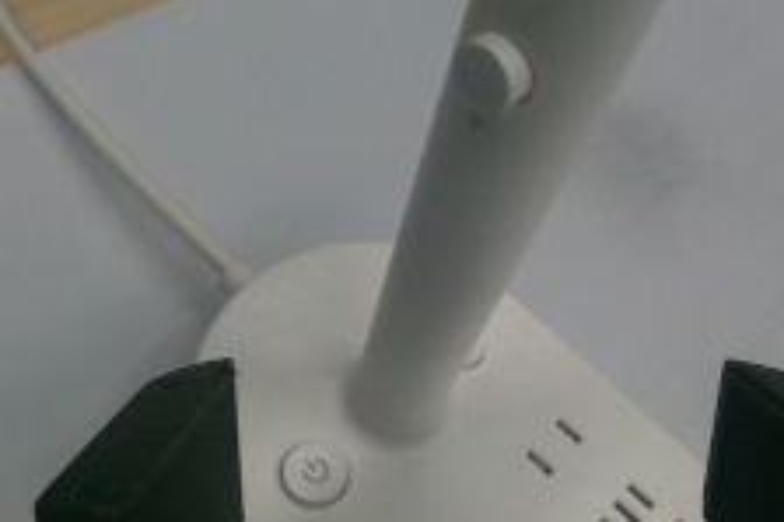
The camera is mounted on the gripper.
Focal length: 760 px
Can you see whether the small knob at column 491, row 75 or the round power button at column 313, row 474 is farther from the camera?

the round power button

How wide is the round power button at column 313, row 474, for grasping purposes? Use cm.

about 1.5cm

